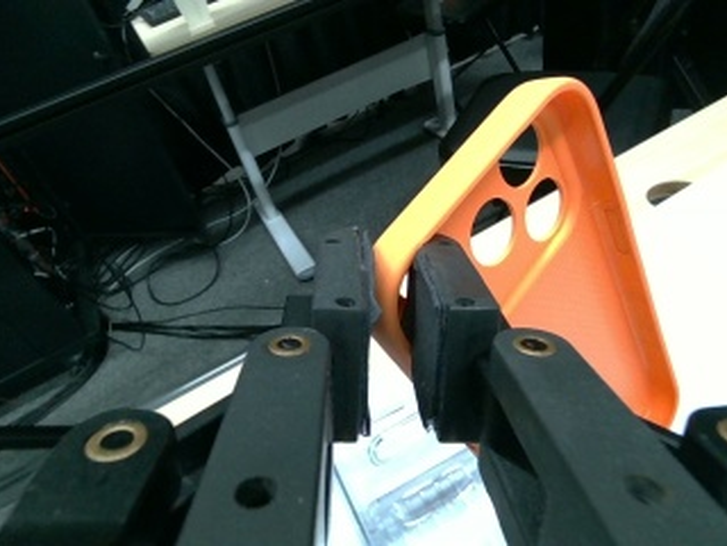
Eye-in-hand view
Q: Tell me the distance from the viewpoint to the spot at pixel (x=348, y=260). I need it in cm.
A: 9.7 centimetres
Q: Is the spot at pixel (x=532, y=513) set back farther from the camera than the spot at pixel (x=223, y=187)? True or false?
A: false
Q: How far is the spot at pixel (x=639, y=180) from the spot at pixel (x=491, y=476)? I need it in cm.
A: 49.7 centimetres
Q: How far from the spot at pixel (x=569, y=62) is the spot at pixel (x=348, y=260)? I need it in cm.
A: 145.5 centimetres
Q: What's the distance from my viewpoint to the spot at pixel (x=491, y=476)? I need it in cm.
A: 7.8 centimetres
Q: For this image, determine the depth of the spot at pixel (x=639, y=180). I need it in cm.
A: 48.8 centimetres
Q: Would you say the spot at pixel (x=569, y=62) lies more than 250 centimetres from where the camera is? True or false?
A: false
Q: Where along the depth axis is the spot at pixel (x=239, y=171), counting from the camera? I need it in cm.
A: 184.1 centimetres
